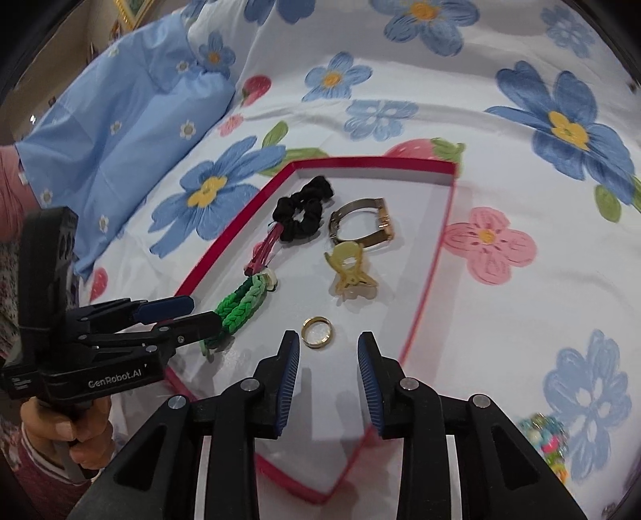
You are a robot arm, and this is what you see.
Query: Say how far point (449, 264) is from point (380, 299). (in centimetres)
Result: 5.9 cm.
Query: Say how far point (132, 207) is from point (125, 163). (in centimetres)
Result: 11.6 cm.
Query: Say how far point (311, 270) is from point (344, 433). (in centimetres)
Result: 13.2 cm.
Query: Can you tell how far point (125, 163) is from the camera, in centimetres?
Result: 40.9 cm.
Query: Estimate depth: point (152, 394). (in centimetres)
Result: 15.0 cm.
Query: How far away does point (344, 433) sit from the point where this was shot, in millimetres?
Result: 124 mm.
